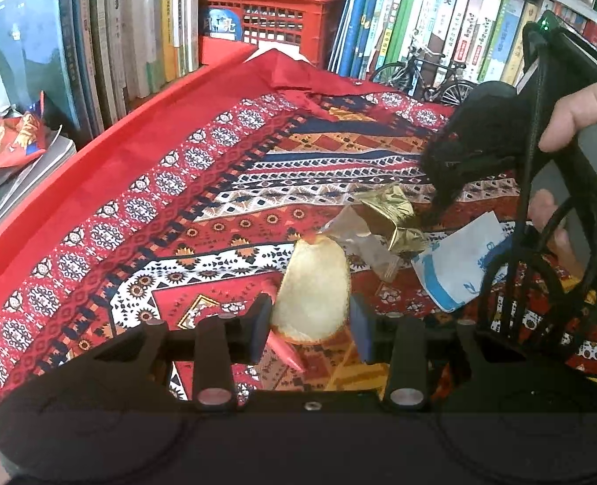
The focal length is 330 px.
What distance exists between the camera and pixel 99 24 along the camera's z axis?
0.262m

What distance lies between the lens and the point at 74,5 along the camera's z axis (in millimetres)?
208

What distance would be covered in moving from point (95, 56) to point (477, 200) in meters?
0.468

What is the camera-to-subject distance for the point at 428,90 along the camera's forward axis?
1.345 ft

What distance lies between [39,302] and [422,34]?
529 mm

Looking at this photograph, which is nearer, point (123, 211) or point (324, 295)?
point (324, 295)

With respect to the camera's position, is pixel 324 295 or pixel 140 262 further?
pixel 140 262

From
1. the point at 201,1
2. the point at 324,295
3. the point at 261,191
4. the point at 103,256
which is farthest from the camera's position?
the point at 201,1

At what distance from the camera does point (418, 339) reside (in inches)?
3.30

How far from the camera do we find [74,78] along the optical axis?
256 millimetres

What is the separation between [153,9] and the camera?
33.3cm

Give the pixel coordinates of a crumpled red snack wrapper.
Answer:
[5,142]

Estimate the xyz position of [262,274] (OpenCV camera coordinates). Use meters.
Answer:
(-0.027, 0.024, 0.243)

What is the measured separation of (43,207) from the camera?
0.756 ft

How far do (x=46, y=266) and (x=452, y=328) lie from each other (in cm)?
27.7

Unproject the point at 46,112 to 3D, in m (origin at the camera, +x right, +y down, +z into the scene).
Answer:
(-0.283, -0.137, 0.263)

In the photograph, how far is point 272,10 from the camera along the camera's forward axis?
1.289 feet

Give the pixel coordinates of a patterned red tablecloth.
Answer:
(160, 208)

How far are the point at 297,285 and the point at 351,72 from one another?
40.6 cm

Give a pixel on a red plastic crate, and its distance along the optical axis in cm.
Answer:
[270, 17], 39.8 cm

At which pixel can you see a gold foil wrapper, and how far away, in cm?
(392, 213), 26.0 cm
